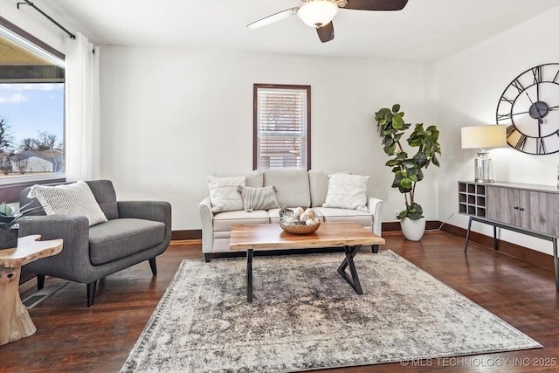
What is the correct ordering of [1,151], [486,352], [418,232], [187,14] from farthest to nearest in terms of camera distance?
[418,232] > [187,14] > [1,151] > [486,352]

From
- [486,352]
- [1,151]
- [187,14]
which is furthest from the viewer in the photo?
[187,14]

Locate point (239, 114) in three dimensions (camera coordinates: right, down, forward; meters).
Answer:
(-0.57, -1.02, 4.25)

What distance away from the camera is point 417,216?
13.3 feet

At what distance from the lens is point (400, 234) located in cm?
444

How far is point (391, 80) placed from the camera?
180 inches

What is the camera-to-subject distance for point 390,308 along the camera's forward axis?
2.14m

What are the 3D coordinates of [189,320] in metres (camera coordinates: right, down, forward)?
(-0.61, 0.90, 2.01)

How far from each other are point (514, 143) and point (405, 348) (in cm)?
296

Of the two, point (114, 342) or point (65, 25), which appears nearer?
point (114, 342)

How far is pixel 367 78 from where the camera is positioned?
178 inches

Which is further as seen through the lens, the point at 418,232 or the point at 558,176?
the point at 418,232

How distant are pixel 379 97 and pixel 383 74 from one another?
0.35m

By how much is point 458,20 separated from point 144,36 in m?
3.64

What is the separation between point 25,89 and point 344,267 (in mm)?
3379

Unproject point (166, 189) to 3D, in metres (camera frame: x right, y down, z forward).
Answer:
(-1.57, 0.05, 4.16)

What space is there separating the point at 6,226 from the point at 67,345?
864 mm

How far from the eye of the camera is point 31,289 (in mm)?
2529

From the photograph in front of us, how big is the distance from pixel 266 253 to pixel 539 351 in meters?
2.48

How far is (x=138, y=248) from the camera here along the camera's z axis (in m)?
2.55

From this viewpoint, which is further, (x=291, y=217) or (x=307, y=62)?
(x=307, y=62)

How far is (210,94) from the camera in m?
4.19

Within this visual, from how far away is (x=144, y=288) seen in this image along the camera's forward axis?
101 inches
